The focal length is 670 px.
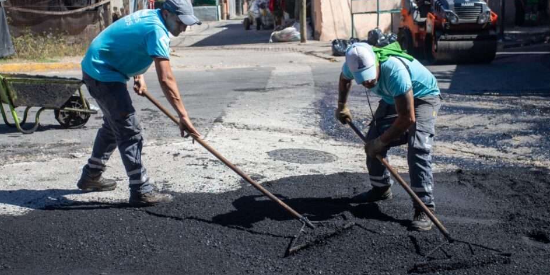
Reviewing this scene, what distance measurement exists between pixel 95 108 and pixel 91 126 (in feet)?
0.82

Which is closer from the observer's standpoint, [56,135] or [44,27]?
[56,135]

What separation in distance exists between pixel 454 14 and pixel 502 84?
10.6ft

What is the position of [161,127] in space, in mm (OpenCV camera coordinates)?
(-1461, -131, 8514)

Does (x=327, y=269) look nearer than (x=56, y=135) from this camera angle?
Yes

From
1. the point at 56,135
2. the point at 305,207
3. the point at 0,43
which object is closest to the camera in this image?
the point at 305,207

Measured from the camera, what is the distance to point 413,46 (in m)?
16.8

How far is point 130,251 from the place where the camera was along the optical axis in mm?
4331

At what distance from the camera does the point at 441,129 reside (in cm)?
850

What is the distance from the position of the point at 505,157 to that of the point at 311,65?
9.26 m

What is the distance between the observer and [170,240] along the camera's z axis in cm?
453

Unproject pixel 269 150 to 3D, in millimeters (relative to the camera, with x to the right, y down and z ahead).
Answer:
(-64, 143, 7257)

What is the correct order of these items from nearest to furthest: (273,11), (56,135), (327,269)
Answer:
(327,269), (56,135), (273,11)

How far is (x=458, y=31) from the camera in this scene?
582 inches

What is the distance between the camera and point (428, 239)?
14.9 feet

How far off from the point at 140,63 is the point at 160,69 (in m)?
0.36

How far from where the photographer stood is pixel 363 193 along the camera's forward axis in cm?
547

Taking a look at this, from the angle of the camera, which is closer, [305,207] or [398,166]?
[305,207]

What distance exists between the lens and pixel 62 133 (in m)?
8.20

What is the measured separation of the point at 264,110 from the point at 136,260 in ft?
18.5

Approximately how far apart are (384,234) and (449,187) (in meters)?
1.49

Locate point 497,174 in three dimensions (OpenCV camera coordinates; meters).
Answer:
(2.06, 0.34, 6.21)

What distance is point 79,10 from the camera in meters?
17.8
